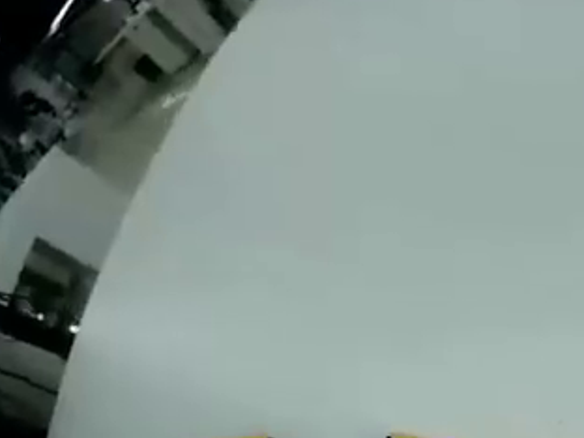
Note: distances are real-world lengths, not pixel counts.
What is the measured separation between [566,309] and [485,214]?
6.1 cm

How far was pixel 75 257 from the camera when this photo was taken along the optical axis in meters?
1.566

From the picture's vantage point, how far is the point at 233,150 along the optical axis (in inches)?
13.86

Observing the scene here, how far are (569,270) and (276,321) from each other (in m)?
0.152

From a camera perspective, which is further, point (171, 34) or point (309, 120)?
point (171, 34)

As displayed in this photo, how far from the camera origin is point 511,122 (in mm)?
185

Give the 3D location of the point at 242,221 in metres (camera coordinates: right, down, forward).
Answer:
(-0.036, 0.002, 0.284)

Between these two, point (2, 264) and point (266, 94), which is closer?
point (266, 94)

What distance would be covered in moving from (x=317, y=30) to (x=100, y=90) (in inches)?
193.53

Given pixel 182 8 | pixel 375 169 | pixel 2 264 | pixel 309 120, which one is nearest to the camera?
pixel 375 169

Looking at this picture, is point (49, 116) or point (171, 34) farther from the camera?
point (49, 116)

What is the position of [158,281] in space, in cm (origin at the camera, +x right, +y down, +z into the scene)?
(-11.2, 5.0, 31.5)

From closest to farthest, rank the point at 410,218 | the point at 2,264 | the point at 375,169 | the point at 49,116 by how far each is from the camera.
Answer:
the point at 410,218
the point at 375,169
the point at 2,264
the point at 49,116

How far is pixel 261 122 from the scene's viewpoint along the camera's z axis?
349 mm

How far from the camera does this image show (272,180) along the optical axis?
0.946ft

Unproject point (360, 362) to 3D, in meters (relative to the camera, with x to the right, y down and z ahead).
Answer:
(0.031, 0.065, 0.170)

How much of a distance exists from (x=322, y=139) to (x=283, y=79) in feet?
0.420

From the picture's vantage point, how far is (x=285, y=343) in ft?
0.661

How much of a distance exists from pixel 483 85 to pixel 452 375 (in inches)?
6.73

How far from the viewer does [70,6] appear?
3.789 meters

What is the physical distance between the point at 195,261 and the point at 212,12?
3283mm

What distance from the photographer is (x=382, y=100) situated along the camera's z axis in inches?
10.31

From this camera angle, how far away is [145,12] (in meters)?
3.154
